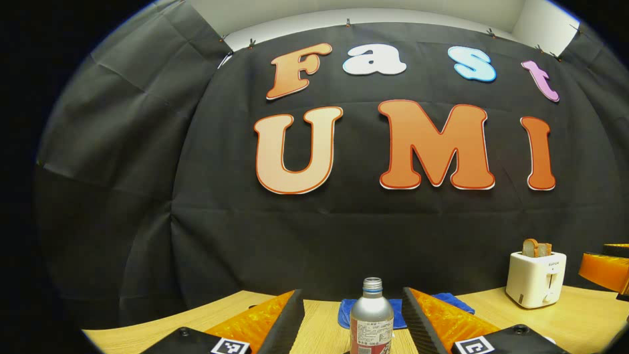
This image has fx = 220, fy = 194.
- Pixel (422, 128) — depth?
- 53.5 centimeters
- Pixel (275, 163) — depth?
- 60.8 centimeters
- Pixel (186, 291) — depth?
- 53.6 centimeters
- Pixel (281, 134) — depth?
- 62.3 centimeters
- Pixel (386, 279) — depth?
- 49.1 centimeters
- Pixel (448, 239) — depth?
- 47.1 centimeters
